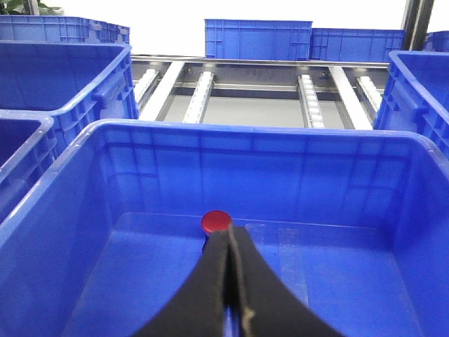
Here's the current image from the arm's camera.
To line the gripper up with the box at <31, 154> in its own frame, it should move 23 cm left and 7 cm down.
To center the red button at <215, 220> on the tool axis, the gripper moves 1 cm left and 15 cm down.
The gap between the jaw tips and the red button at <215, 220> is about 32 cm.
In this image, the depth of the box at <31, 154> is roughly 41 cm.
